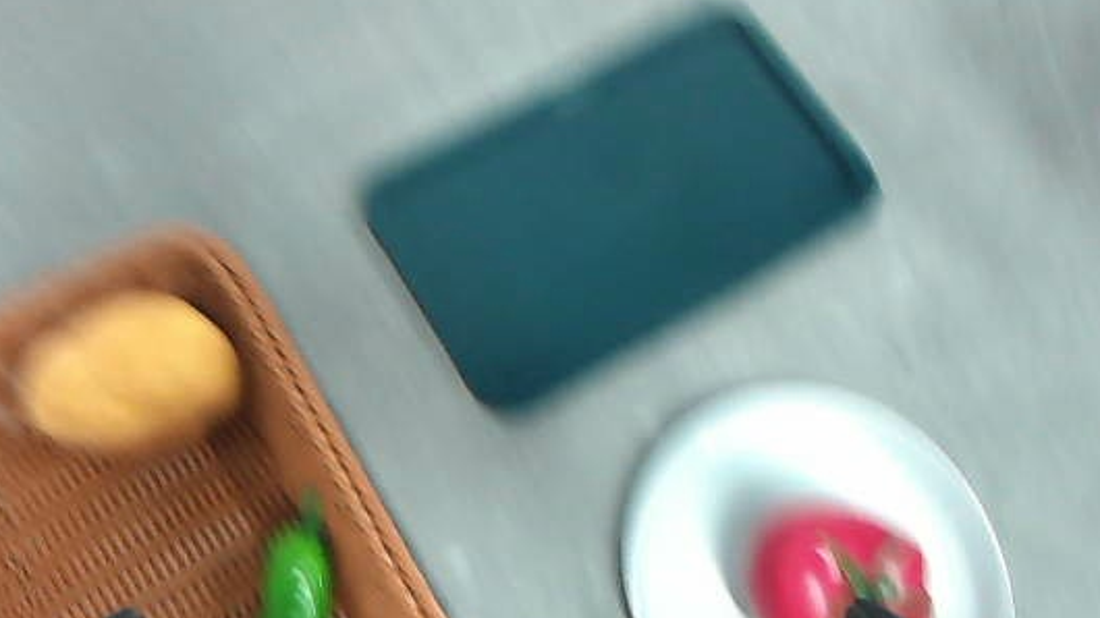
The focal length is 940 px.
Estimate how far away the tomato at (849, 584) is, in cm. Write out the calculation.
Physical size: about 7.9 cm
Opposite edges: (752, 584), (924, 584)
Apparent size = 924 - 752 = 172 px
Distance from the camera = focal length * physical size / apparent size = 940 * 7.9 / 172 = 43.2 cm
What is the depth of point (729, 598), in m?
0.473
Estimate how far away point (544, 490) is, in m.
0.493
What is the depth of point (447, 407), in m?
0.506
